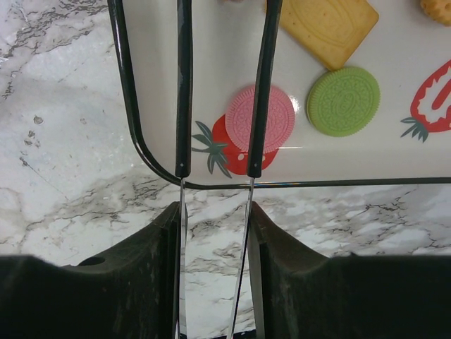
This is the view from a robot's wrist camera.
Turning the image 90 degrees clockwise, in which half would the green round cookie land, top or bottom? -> Bottom.
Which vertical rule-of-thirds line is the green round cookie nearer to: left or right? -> Right.
